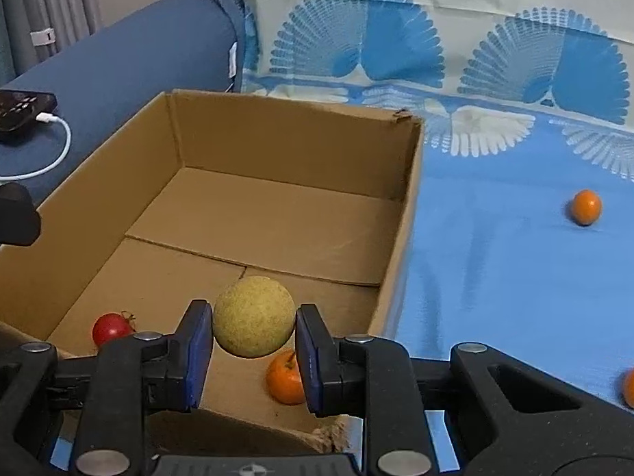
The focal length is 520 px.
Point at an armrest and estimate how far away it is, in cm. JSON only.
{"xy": [174, 43], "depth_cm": 67.0}
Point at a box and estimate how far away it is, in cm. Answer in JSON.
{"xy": [208, 191], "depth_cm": 56.1}
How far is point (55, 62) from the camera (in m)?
0.595
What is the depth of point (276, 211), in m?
0.523
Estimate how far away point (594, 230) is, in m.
0.477
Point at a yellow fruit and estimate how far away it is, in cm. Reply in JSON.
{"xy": [253, 311], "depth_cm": 12.8}
